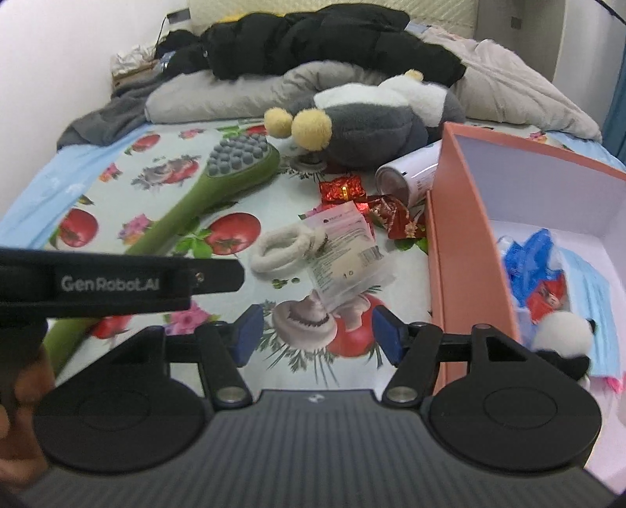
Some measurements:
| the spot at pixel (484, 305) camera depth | 139 mm. |
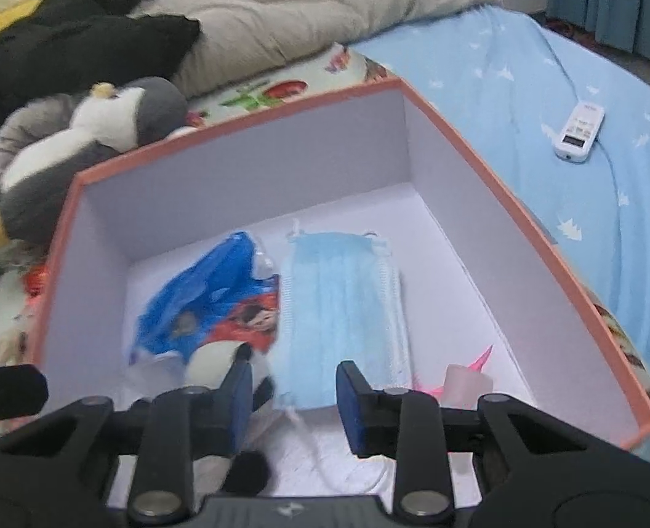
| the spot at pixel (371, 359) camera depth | 301 mm. |
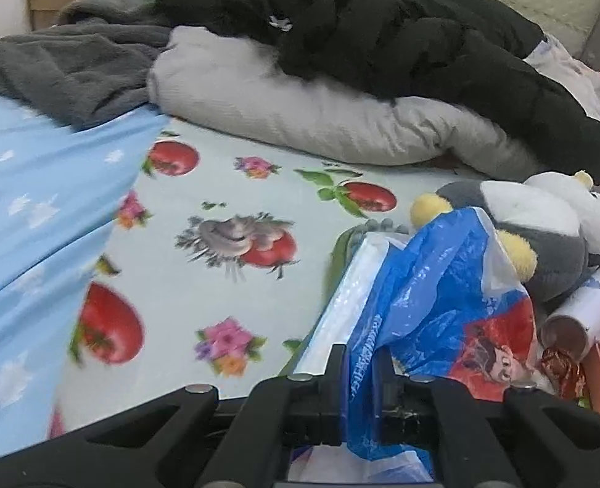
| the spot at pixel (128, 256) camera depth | 411 mm. |
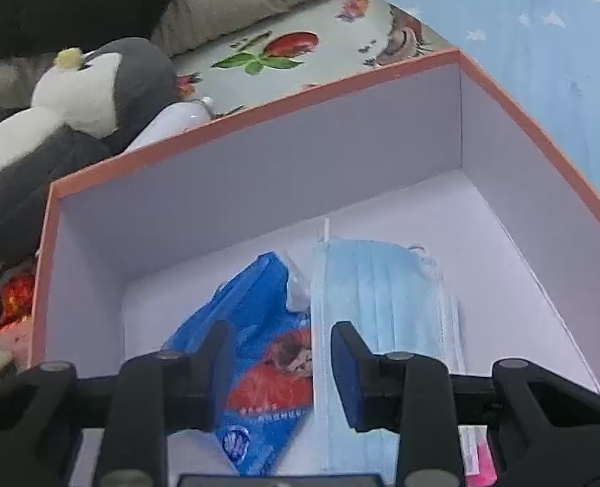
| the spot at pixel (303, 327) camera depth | 344 mm. |
